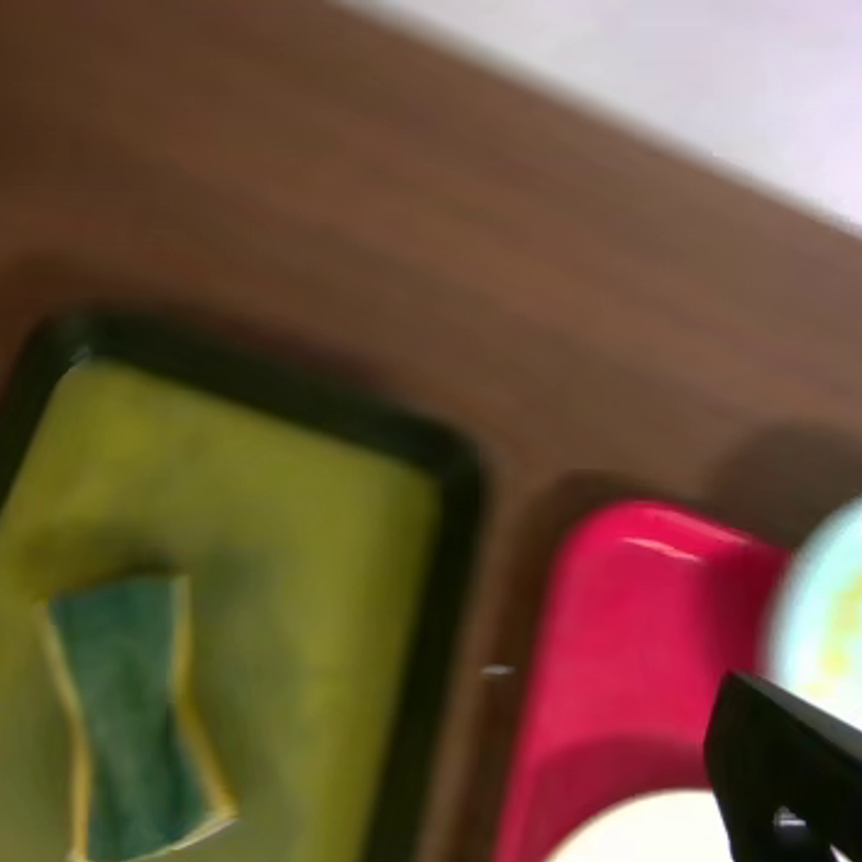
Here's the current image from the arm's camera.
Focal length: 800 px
<question>With sorted(objs, key=lambda o: o.x), would the tray at 667,577 appear before or after a detection at the image's centre column?
A. after B. before</question>
<answer>A</answer>
<question>Would lifting the green sponge at 152,794 straight up in the picture leave it on the left side of the image?
A. yes B. no</question>
<answer>A</answer>
